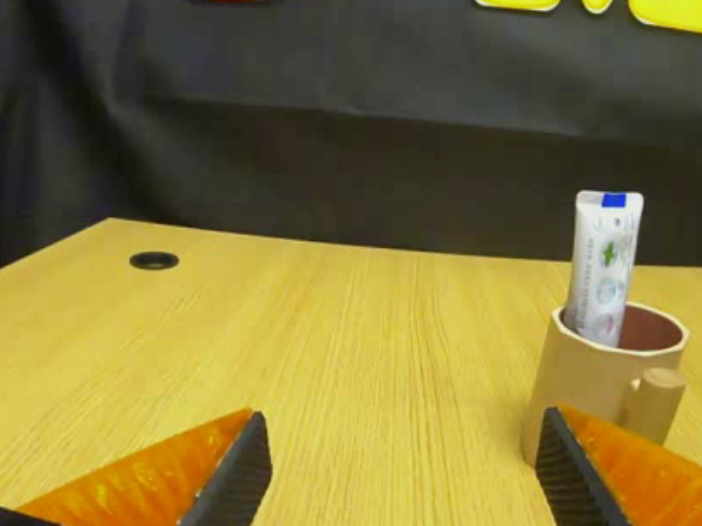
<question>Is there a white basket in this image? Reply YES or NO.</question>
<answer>NO.</answer>
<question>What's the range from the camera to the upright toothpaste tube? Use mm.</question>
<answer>254</answer>
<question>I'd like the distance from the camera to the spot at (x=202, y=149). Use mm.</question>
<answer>644</answer>
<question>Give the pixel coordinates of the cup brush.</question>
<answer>Not in frame.</answer>
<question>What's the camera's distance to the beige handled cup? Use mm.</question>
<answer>240</answer>
